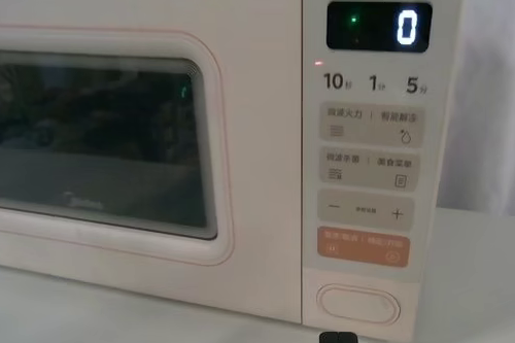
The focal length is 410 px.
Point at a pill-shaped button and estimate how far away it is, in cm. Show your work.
Position in the image: (359, 304)
Opposite edges: (316, 298), (399, 310)
Size in pixels = √((399 − 316)² + (310 − 298)²) = 84 px
Physical size ≈ 5.9 cm
Distance = focal length × physical size ÷ size in pixels = 410 × 5.9 ÷ 84 = 28.8 cm
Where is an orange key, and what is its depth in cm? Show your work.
Position in the image: (364, 247)
Opposite edges: (318, 240), (407, 252)
Size in pixels = √((407 − 318)² + (252 − 240)²) = 90 px
Physical size ≈ 5.9 cm
Distance = focal length × physical size ÷ size in pixels = 410 × 5.9 ÷ 90 = 26.9 cm
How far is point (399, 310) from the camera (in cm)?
27.8
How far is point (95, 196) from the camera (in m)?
0.312
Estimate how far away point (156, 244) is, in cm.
30.9
